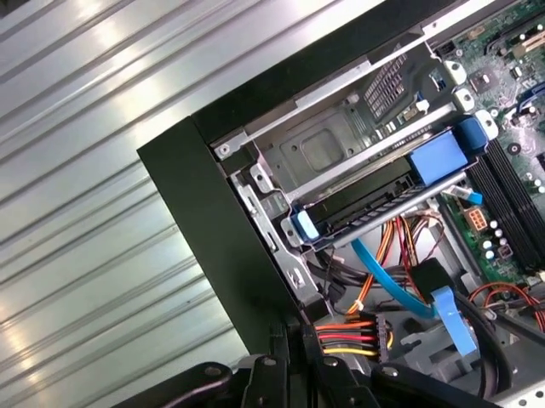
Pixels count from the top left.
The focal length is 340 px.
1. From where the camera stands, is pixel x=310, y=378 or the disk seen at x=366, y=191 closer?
Should be pixel x=310, y=378.
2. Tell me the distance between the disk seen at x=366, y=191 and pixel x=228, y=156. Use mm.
Just about 81 millimetres.
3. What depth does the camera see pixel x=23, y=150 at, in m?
It's roughly 0.372 metres from the lens.
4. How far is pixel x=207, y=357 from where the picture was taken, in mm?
It's roughly 360 millimetres from the lens.
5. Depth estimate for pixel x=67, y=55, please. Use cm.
Its depth is about 36.4 centimetres.
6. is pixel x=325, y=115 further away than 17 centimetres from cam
Yes
